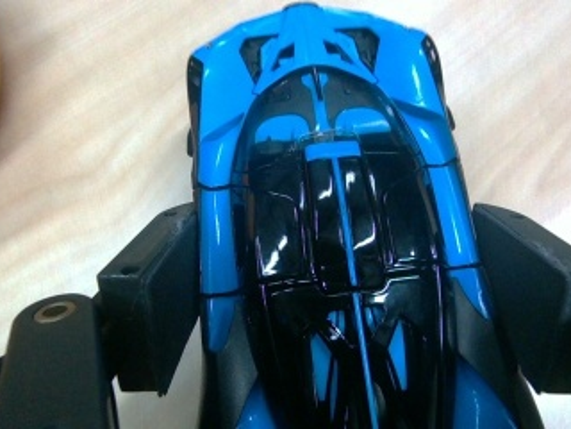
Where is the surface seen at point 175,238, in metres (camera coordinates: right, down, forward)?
(-0.021, 0.005, 0.075)

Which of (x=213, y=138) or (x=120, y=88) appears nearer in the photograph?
(x=213, y=138)

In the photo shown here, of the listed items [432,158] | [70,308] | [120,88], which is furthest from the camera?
[120,88]

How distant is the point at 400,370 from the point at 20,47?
0.218 m

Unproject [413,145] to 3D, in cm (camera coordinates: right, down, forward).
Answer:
(2.7, -1.5, 8.2)

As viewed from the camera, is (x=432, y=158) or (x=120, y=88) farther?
(x=120, y=88)

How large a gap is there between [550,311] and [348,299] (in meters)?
0.034

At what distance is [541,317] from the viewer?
0.065 m

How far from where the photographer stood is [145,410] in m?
0.127

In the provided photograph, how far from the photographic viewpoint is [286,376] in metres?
0.070

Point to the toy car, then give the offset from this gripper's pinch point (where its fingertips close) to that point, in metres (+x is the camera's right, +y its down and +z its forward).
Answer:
[334, 215], offset (-0.005, -0.007, -0.038)

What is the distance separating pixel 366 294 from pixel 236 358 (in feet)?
0.089

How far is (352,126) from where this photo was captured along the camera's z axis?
82 mm

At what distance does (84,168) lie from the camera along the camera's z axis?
16.0cm

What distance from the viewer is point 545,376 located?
65 millimetres

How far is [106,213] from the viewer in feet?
0.499

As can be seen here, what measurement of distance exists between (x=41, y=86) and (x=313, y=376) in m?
0.181

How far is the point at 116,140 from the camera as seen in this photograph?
16.3 cm
